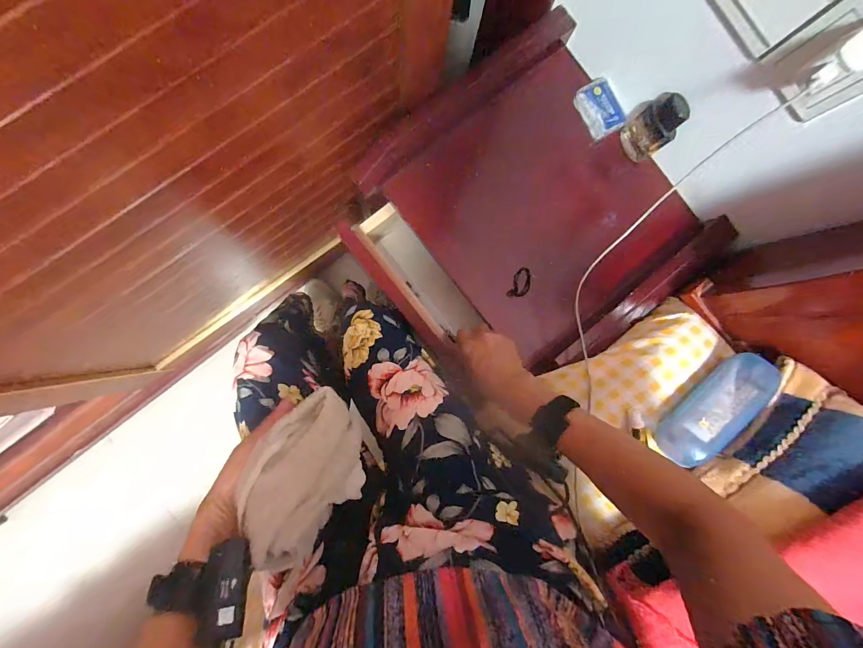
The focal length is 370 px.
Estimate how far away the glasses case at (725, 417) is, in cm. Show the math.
Edge pixels: (666, 457), (768, 360)
True size ≈ 17.2 cm
Size in the image = sqrt((768 - 666)^2 + (457 - 360)^2) = 141 px
Depth = focal length * true size / size in the image = 370 * 17.2 / 141 = 45.1 cm
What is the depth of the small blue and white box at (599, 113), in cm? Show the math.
Edge pixels: (586, 84), (613, 132)
True size ≈ 8.5 cm
Size in the image = sqrt((613 - 586)^2 + (132 - 84)^2) = 55 px
Depth = focal length * true size / size in the image = 370 * 8.5 / 55 = 57.2 cm
